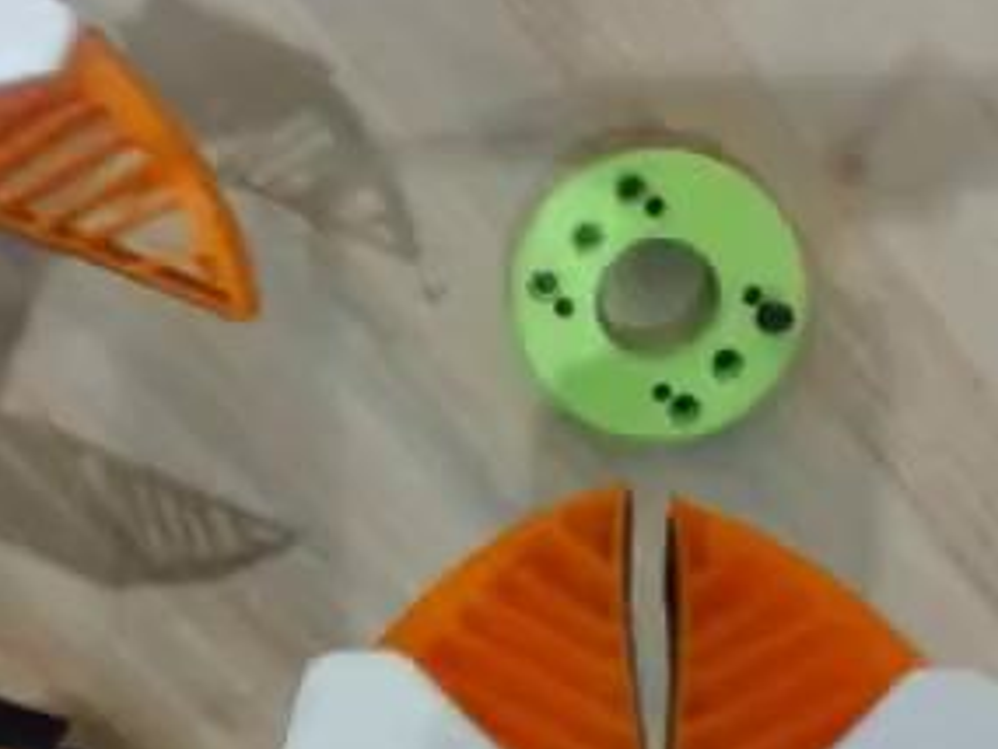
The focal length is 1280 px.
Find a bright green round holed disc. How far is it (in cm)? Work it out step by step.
Position in the image: (660, 393)
Edges: (660, 148), (660, 439)
Size in the image = 439 - 148 = 291 px
Actual size ≈ 8.6 cm
Distance from the camera = focal length * actual size / size in the image = 1280 * 8.6 / 291 = 37.8 cm
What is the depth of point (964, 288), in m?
0.402
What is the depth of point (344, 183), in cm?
38.9
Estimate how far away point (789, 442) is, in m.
0.415
